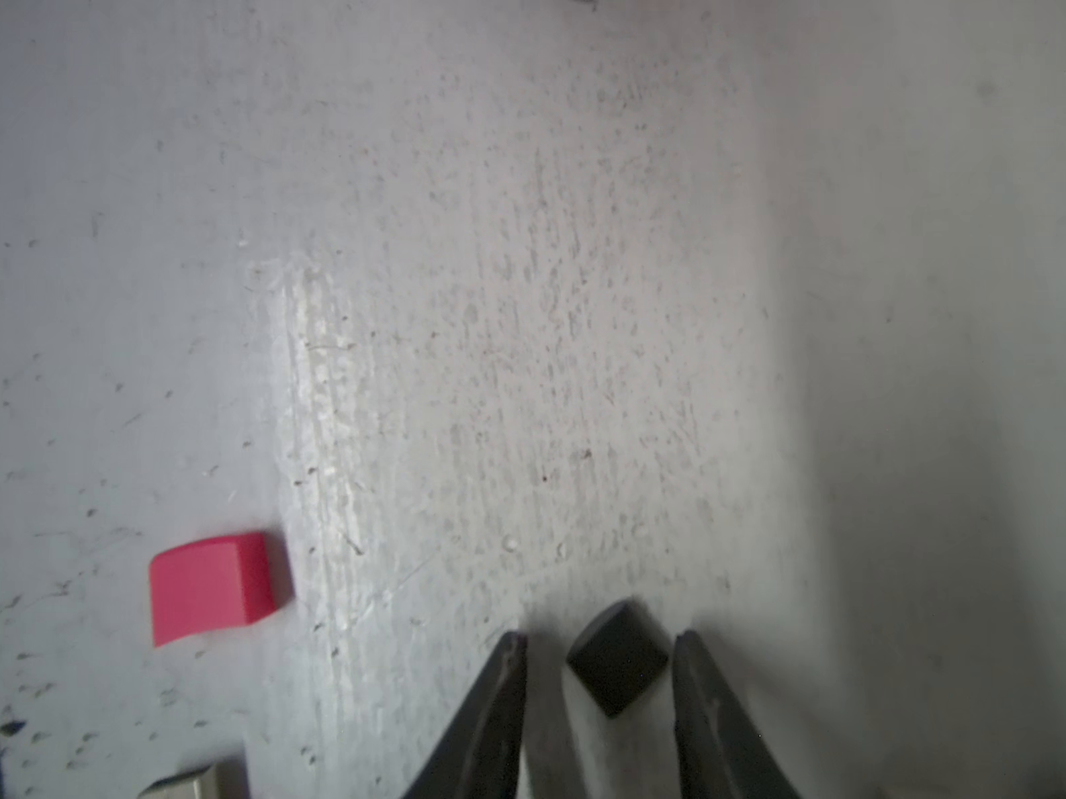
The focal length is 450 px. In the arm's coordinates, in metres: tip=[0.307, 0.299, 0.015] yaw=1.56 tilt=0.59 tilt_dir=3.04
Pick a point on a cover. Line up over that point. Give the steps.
Cover: pixel (618, 659)
Going straight down, the gripper lands at: (603, 657)
Offset right in the image ~ 0.003 m
Offset up in the image ~ -0.001 m
Image right, in the arm's axes = (cos(yaw), sin(yaw)) = (cos(1.56), sin(1.56)) = (0.011, 1.000)
Image up, in the arm's axes = (-sin(yaw), cos(yaw)) = (-1.000, 0.011)
Move = offset right * image right + offset up * image up = 0.003 * (0.011, 1.000) + (-0.001) * (-1.000, 0.011) = (0.001, 0.003) m
New position = tip + move = (0.307, 0.299) + (0.001, 0.003) = (0.308, 0.302) m
Distance to move = sqrt(0.001**2 + 0.003**2) = 0.003 m
Already lined up (within 0.02 m)? 0.003 < 0.02, so yes
